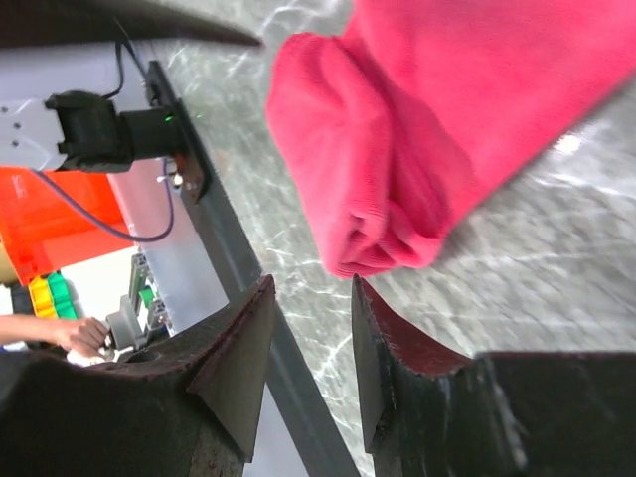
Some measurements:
the red towel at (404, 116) L-R distance from jaws	Right: 4.9 cm
tool tip to the red towel along axis	11.0 cm
